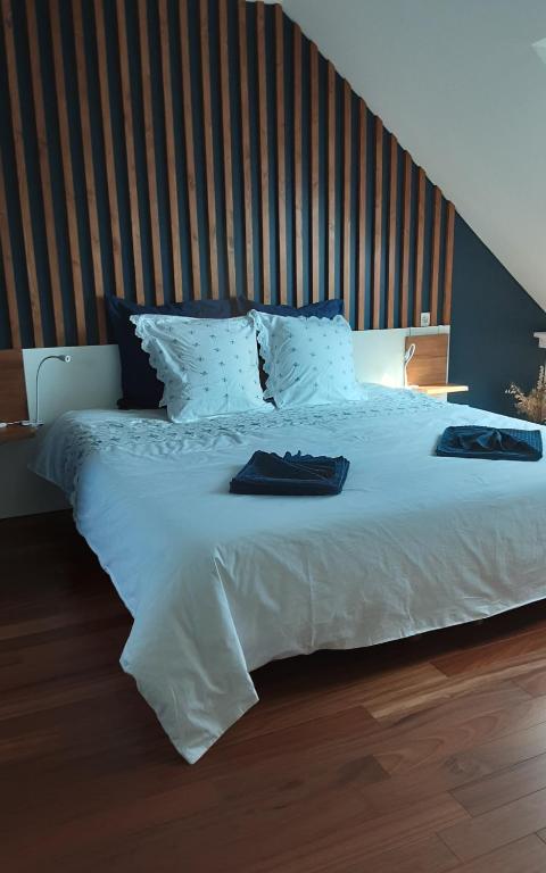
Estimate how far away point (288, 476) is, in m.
2.27
